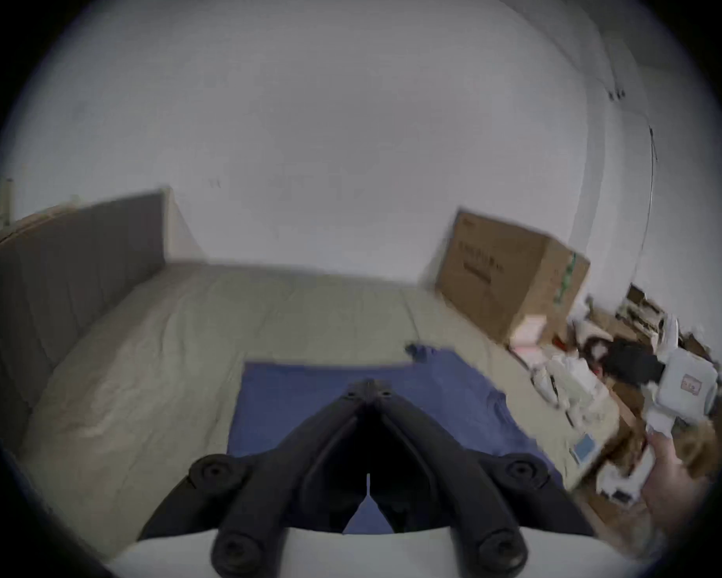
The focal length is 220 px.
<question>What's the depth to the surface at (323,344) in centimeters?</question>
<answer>roughly 59.8 cm</answer>
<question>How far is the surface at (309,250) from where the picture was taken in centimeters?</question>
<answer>roughly 105.3 cm</answer>
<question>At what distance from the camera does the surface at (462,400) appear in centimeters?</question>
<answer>roughly 48.5 cm</answer>
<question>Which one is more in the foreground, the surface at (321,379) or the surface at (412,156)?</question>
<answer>the surface at (321,379)</answer>
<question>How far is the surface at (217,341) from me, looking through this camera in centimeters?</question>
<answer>roughly 49.6 cm</answer>
